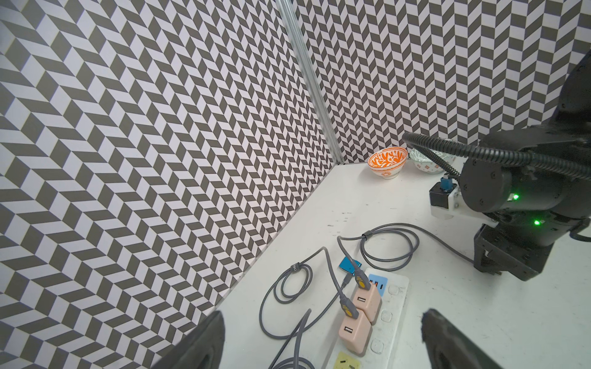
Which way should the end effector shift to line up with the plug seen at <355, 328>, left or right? Easy: right.
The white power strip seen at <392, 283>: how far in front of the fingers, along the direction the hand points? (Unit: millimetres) Around 195 mm forward.
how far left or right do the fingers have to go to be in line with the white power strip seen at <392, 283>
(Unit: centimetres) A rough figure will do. Around 14 cm to the right.
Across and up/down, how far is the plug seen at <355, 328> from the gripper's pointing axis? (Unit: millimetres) Shift 57 mm to the right and 188 mm down.
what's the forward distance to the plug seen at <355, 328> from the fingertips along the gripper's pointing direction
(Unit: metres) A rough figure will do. About 0.12 m.
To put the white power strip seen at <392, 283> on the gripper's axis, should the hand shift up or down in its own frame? It's down.
